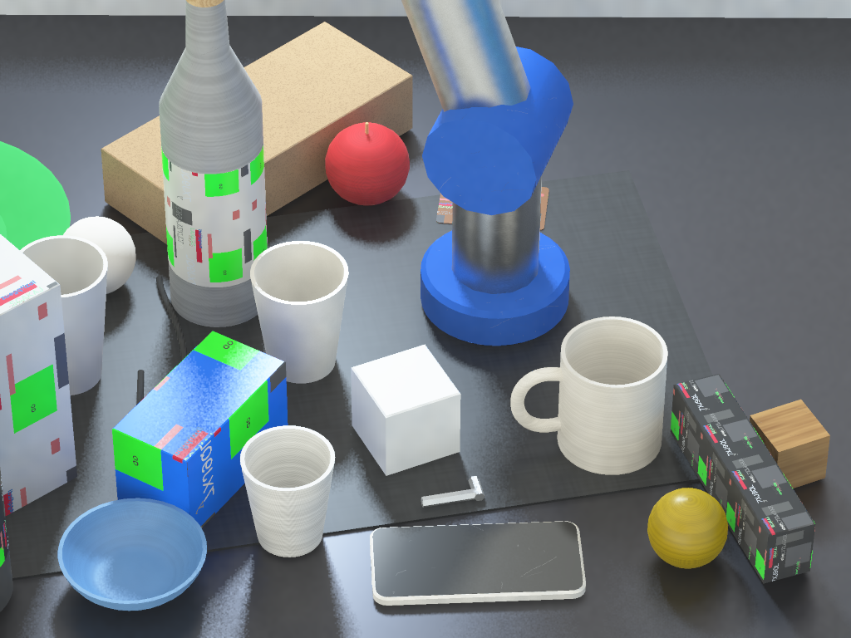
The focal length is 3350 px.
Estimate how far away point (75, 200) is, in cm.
268.5
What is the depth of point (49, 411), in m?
2.382
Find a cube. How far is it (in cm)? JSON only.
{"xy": [405, 409], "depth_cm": 240.9}
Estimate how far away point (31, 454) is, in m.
2.394
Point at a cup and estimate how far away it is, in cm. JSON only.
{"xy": [301, 306], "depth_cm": 245.4}
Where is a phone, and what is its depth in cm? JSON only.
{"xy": [476, 563], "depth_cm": 236.8}
